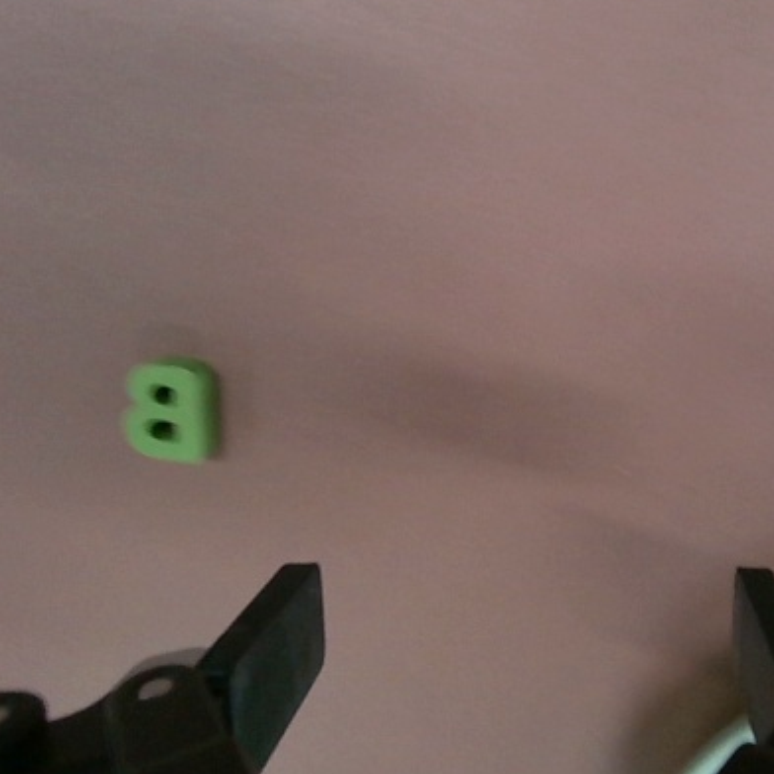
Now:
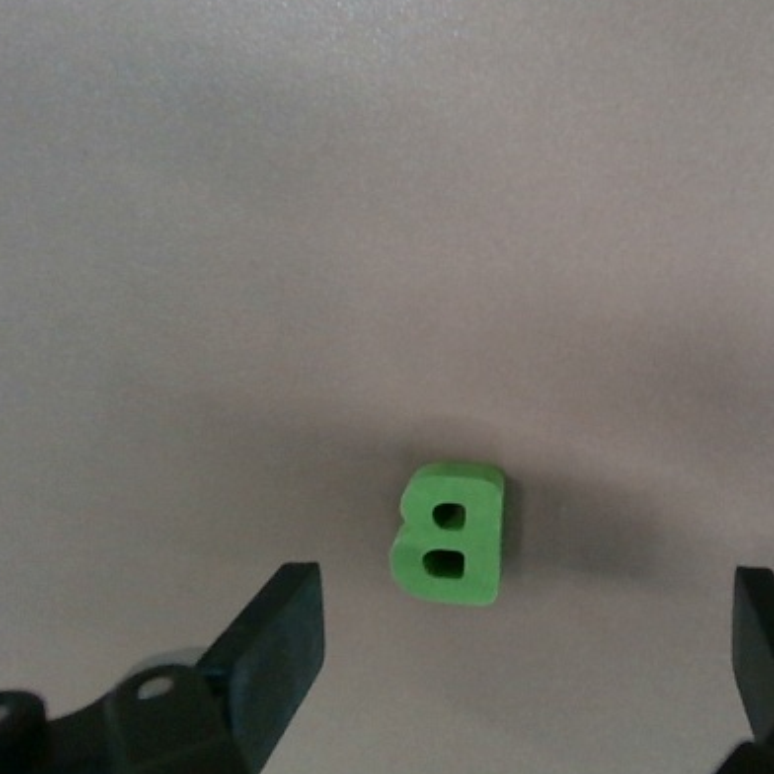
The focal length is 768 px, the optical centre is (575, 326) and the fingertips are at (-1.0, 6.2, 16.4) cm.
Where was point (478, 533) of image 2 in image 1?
[187, 410]
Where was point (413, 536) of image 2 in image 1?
[137, 407]
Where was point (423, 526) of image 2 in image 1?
[144, 401]
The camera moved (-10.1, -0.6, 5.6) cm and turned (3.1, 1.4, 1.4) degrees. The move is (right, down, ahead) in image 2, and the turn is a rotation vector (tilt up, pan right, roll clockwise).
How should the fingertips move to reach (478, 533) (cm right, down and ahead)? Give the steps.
Same point in image 1: (187, 410)
Lens distortion: small
Without the rotation = (187, 410) rotated by (-3.1, -1.4, -1.4) degrees = (163, 464)
Disparity in x = 163 - 478 = -315 px
Pixels from centre = 163 - 575 = -412 px
Depth = (focal length * move right - pixels from centre * move ahead) / disparity = (768 * (-10.1) - (-412) * 5.6) / (-315) = (-7756.8 - (-2307.2)) / (-315) = -5449.6 / (-315) = 17.3 cm
Right of the camera = (x - centre x) * depth / focal length = (478 - 575) * 17.3 / 768 = -2.2 cm
Down from the camera = (y - centre y) * depth / focal length = (533 - 326) * 17.3 / 768 = 4.7 cm
From the fingertips = (right, down, depth) - fingertips = (-2.2, 4.7, 17.3) - (-1.0, 6.2, 16.4) = (-1.2, -1.5, 0.9) cm
Between the fingers? maybe
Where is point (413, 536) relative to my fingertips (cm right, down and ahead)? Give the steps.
Same point in image 1: (137, 407)
Lens distortion: small
Without the rotation = (137, 407) rotated by (-3.1, -1.4, -1.4) degrees = (111, 462)
Disparity in x = 111 - 413 = -302 px
Pixels from centre = 111 - 575 = -464 px
Depth = (focal length * move right - pixels from centre * move ahead) / disparity = (768 * (-10.1) - (-464) * 5.6) / (-302) = (-7756.8 - (-2598.4)) / (-302) = -5158.4 / (-302) = 17.1 cm
Right of the camera = (x - centre x) * depth / focal length = (413 - 575) * 17.1 / 768 = -3.6 cm
Down from the camera = (y - centre y) * depth / focal length = (536 - 326) * 17.1 / 768 = 4.7 cm
From the fingertips = (right, down, depth) - fingertips = (-3.6, 4.7, 17.1) - (-1.0, 6.2, 16.4) = (-2.6, -1.5, 0.7) cm
Between the fingers? maybe
